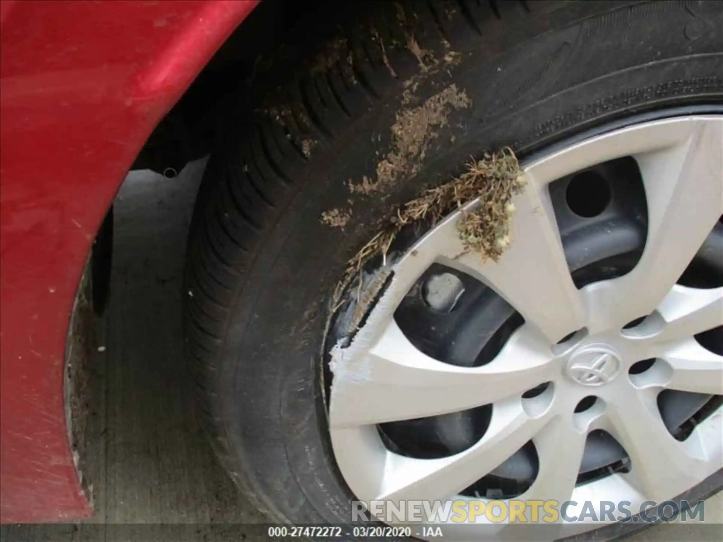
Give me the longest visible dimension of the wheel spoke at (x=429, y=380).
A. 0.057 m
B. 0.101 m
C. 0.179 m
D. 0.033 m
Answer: C.
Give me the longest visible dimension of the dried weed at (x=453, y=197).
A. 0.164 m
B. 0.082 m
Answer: A.
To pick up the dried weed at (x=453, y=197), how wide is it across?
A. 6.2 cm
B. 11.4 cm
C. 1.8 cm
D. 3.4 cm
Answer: A.
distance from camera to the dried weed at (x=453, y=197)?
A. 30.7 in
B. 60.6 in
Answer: A.
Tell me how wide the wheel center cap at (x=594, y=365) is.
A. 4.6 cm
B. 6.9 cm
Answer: A.
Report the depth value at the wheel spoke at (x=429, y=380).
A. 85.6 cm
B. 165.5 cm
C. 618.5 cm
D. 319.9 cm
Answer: A.
